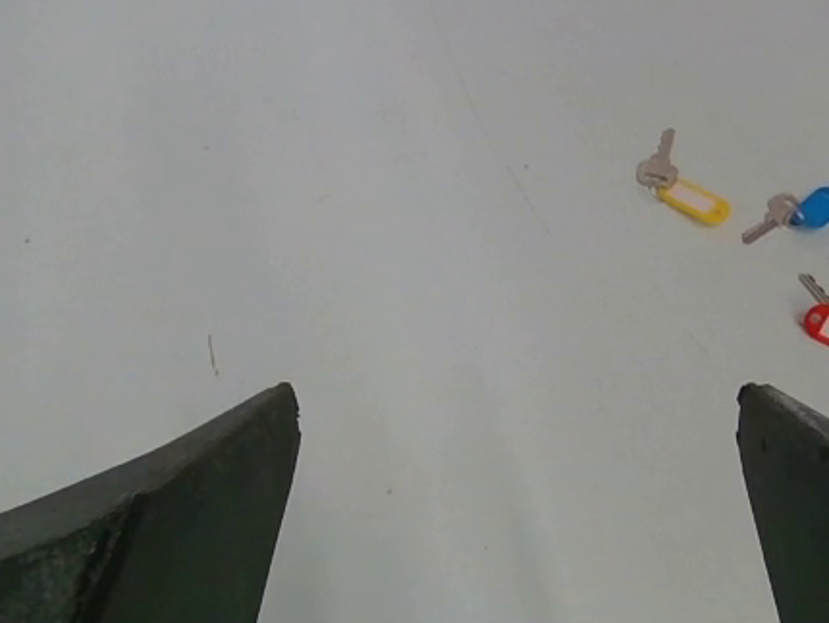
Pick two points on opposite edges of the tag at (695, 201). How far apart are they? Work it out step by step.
True span ≈ 4.2 cm
Endpoints: (666, 187), (726, 217)
Span in pixels = √((726 − 666)² + (217 − 187)²) = 67 px
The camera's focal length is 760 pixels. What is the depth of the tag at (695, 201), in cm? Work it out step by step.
Distance from the camera = focal length × true span / span in pixels = 760 × 4.2 / 67 = 47.6 cm
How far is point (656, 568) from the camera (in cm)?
37.1
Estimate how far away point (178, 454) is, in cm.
10.8
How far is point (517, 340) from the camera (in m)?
0.423
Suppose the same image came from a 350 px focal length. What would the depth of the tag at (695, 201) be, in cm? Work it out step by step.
Distance from the camera = focal length × true span / span in pixels = 350 × 4.2 / 67 = 21.9 cm
